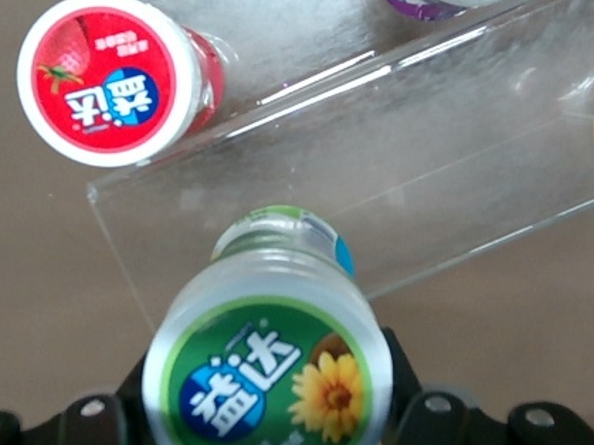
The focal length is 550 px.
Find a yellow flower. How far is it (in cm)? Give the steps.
Position in the image: (328, 387)
Opposite edges: (322, 436), (333, 358)
Span in pixels = √((333 − 322)² + (436 − 358)²) = 79 px
Physical span ≈ 1.7 cm
Distance = focal length × physical span ÷ span in pixels = 550 × 1.7 ÷ 79 = 11.8 cm
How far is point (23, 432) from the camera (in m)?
0.10
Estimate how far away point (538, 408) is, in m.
0.10
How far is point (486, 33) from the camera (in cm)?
19.0
